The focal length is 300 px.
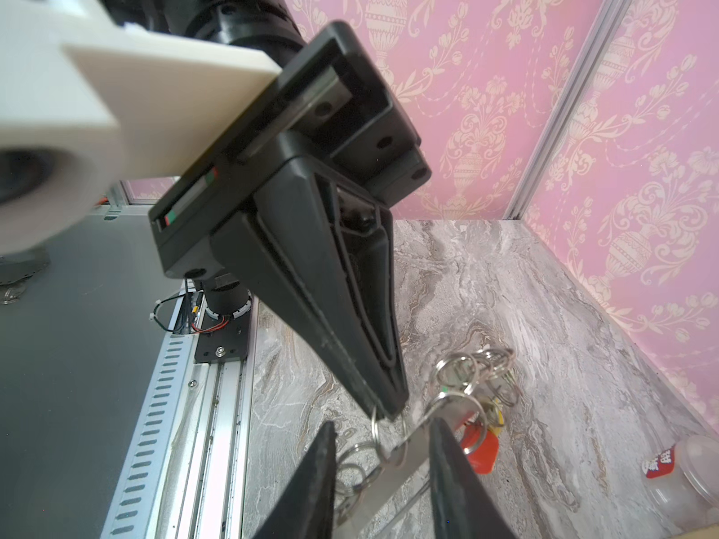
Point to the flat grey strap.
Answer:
[396,470]

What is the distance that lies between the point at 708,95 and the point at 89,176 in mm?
802

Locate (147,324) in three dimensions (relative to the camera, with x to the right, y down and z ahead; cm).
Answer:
(-32.4, 7.9, 49.5)

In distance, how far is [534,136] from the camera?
76.6cm

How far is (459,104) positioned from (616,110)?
336 millimetres

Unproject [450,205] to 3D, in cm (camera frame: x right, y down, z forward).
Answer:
(27.0, -17.8, 86.8)

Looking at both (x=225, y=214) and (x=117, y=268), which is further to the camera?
(x=117, y=268)

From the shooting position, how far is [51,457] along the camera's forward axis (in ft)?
1.208

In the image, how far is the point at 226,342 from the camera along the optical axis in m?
0.481

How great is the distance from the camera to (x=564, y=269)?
0.723m

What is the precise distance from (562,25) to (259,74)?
828mm

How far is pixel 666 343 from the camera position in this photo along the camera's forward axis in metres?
0.536

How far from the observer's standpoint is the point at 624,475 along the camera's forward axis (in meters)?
0.400

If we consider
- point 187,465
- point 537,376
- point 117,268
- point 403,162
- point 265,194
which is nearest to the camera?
point 265,194

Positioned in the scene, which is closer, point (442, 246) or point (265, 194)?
point (265, 194)

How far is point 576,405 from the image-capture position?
18.41 inches

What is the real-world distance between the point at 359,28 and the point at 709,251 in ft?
2.394

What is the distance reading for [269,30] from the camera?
0.127 meters
